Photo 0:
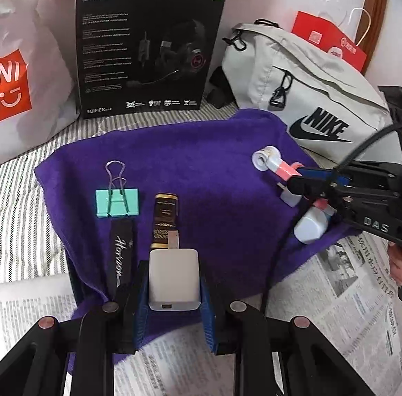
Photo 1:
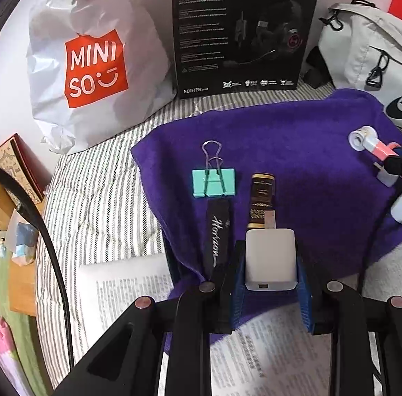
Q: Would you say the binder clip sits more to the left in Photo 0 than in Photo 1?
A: Yes.
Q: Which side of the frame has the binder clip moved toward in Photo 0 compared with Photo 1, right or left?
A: Left.
